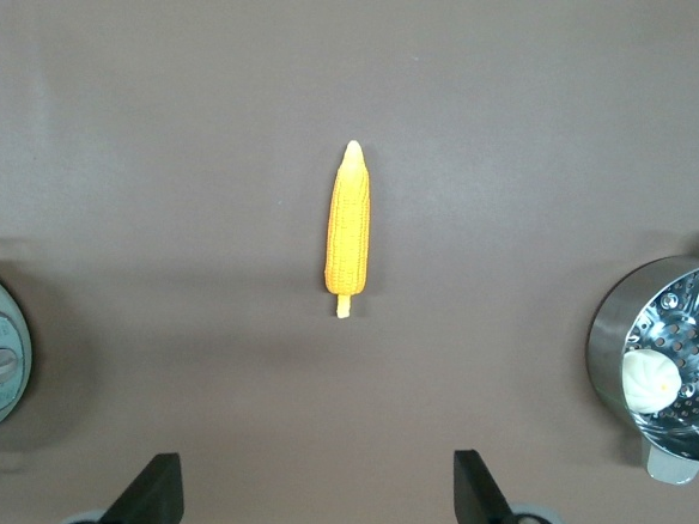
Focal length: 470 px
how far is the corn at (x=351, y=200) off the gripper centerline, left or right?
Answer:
1.6 cm right
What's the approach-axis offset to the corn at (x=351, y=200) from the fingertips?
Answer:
about 38.4 cm
